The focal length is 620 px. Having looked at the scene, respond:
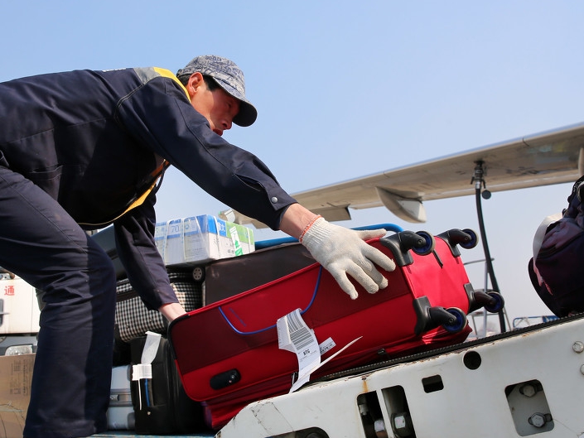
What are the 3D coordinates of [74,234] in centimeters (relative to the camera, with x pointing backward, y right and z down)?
(-200, -72, 5)

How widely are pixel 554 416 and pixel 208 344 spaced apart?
106 cm

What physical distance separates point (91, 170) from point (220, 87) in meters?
0.59

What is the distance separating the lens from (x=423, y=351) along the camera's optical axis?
1799mm

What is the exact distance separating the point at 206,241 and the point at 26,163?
2329mm

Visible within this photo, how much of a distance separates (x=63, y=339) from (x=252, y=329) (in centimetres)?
58

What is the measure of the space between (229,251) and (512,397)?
343 cm

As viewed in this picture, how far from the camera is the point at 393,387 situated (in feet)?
5.06

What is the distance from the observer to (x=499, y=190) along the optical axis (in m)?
9.79

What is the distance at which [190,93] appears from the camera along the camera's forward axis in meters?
2.37

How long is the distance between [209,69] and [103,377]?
47.1 inches

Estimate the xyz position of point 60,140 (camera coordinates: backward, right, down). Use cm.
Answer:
(-210, -81, -27)

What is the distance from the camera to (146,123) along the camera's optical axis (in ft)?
6.60

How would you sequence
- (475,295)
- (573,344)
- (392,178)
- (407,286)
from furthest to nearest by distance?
(392,178) → (475,295) → (407,286) → (573,344)

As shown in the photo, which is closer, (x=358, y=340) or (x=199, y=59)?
(x=358, y=340)

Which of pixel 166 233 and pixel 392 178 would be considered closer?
pixel 166 233

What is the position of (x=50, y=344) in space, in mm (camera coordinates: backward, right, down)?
(-1880, -739, 383)

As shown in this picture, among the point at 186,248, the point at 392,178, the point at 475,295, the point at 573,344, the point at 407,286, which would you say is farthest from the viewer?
the point at 392,178

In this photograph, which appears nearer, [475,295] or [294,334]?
[294,334]

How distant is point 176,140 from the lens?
191cm

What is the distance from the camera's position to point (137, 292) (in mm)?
2570

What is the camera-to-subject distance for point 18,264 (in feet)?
6.53

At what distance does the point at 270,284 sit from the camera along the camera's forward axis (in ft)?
6.26
